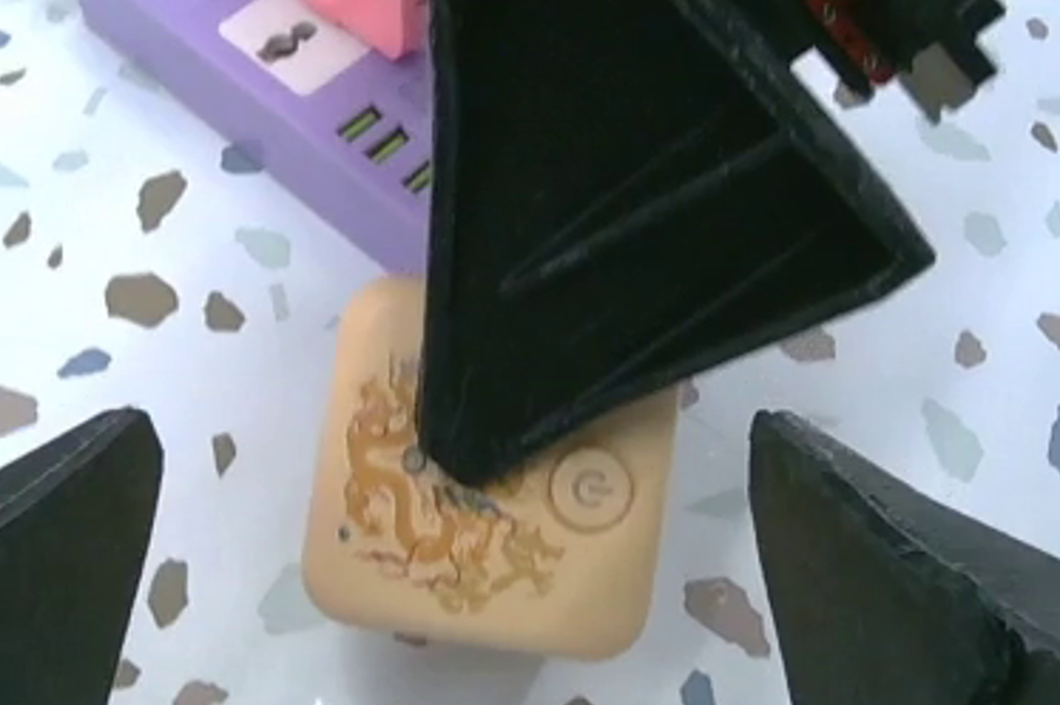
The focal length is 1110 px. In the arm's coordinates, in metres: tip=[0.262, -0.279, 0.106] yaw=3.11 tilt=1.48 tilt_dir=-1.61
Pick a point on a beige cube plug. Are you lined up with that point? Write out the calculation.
Beige cube plug: at (530, 564)
Spot straight below the gripper: (458, 514)
Gap right in the picture ≈ 0.011 m
Gap up in the picture ≈ -0.006 m
Picture right, in the arm's axes = (cos(yaw), sin(yaw)) = (cos(3.11), sin(3.11)) = (-1.000, 0.032)
Picture up, in the arm's axes = (-sin(yaw), cos(yaw)) = (-0.032, -1.000)
Move = gap right · picture right + gap up · picture up = 0.011 · (-1.000, 0.032) + (-0.006) · (-0.032, -1.000) = (-0.011, 0.006) m
Goal = tip + move = (0.262, -0.279) + (-0.011, 0.006) = (0.251, -0.273) m
Distance to move = √((-0.011)² + 0.006²) = 0.013 m
Lined up (within 0.02 m)? 0.013 < 0.02, so yes
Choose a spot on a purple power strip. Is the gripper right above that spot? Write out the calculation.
Purple power strip: at (333, 115)
Spot straight below the gripper: (458, 514)
Gap right in the picture ≈ -0.034 m
Gap up in the picture ≈ 0.116 m
Picture right, in the arm's axes = (cos(yaw), sin(yaw)) = (cos(3.11), sin(3.11)) = (-1.000, 0.032)
Picture up, in the arm's axes = (-sin(yaw), cos(yaw)) = (-0.032, -1.000)
Move = gap right · picture right + gap up · picture up = -0.034 · (-1.000, 0.032) + 0.116 · (-0.032, -1.000) = (0.030, -0.117) m
Goal = tip + move = (0.262, -0.279) + (0.030, -0.117) = (0.292, -0.396) m
Distance to move = √(0.030² + (-0.117)²) = 0.121 m
Lined up (within 0.02 m)? 0.121 ≥ 0.02, so no
